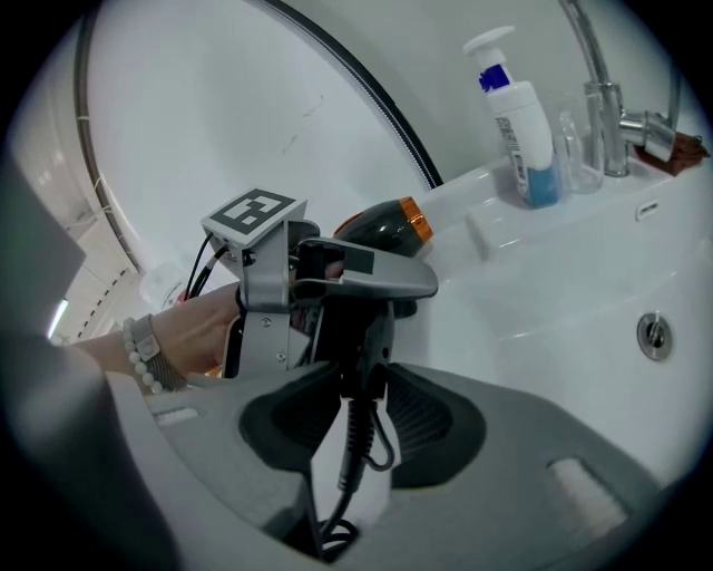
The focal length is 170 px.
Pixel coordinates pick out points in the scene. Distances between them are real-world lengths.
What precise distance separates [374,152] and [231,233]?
217 millimetres

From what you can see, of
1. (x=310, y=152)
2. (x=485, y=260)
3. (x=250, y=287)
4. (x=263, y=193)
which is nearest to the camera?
(x=250, y=287)

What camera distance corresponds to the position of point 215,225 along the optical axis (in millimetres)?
94

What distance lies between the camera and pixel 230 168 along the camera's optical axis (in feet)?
0.868

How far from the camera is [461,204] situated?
0.197 m

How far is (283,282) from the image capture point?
0.089m

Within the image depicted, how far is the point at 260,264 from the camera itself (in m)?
0.089

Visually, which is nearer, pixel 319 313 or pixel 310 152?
pixel 319 313

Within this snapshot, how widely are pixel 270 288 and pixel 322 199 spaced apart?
0.804 ft

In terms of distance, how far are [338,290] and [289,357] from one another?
0.175ft

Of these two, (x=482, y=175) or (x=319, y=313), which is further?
(x=482, y=175)

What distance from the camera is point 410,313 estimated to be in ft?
0.532

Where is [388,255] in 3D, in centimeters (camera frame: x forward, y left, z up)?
(12.1, -2.2, 1.9)

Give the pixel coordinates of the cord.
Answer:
[351, 457]

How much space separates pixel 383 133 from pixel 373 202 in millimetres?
106

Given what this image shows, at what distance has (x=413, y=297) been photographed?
125mm

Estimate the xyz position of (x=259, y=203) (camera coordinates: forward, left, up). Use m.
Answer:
(0.112, 0.077, 0.060)

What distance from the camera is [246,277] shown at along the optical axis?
3.34 inches
